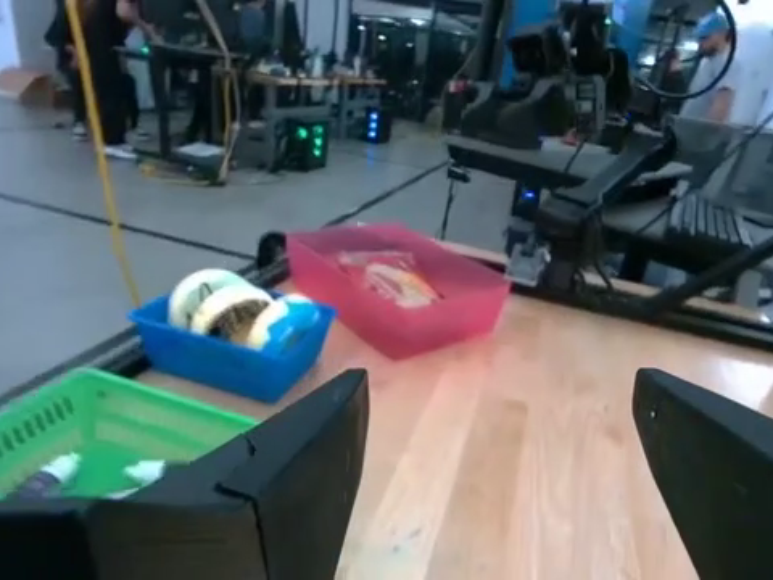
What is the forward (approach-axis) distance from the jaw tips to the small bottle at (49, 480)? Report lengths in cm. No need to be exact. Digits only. 17
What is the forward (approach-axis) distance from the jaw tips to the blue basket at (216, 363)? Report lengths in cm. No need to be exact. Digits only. 30
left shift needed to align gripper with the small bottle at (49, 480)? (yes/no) yes
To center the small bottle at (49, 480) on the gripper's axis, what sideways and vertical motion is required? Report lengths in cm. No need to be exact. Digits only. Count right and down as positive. (-26, 16)
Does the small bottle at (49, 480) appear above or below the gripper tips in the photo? below
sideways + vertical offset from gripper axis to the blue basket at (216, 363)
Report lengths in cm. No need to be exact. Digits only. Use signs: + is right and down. (-21, 15)
